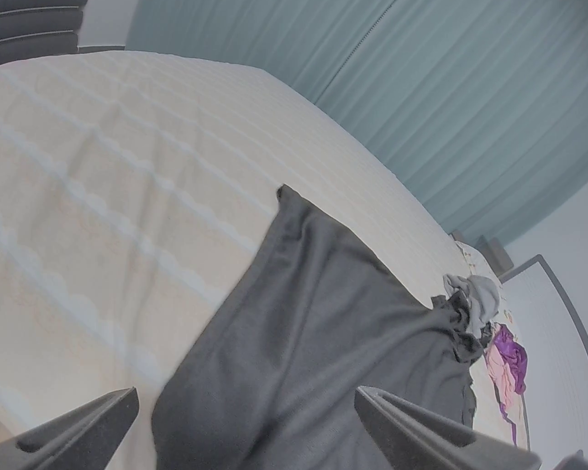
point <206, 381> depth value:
0.128 metres
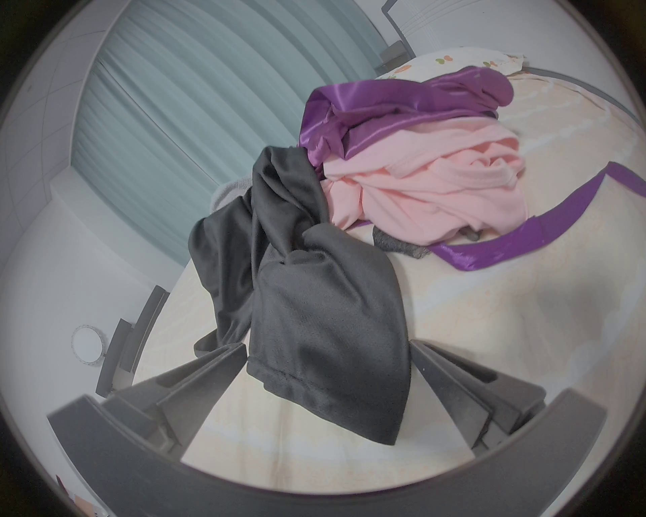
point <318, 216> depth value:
0.179 metres
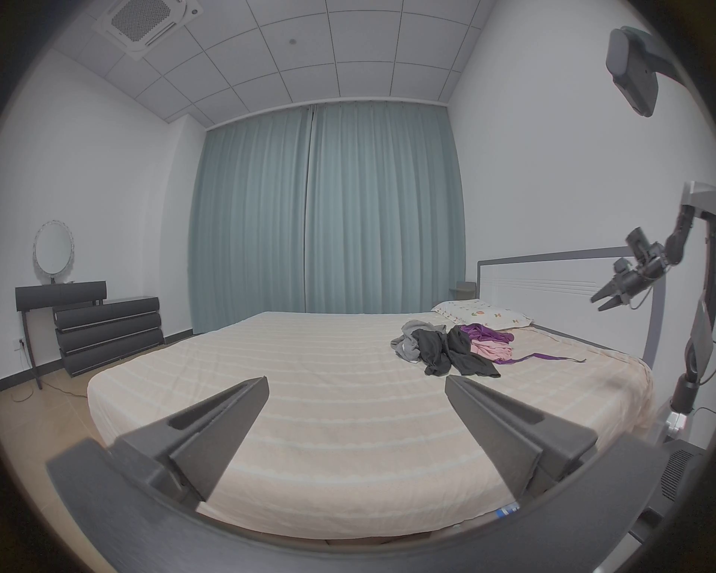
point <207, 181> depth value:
1.930 metres
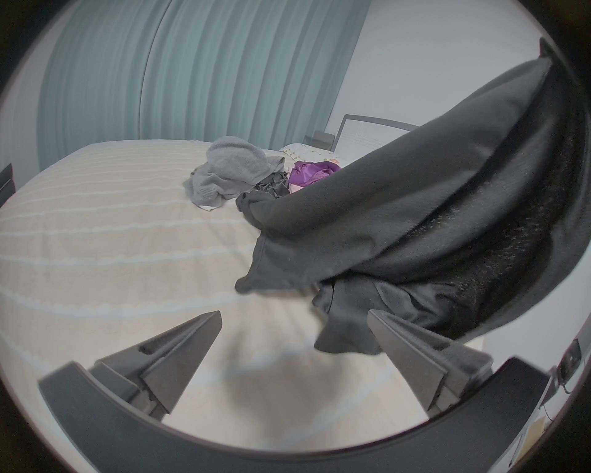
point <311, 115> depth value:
1.321 metres
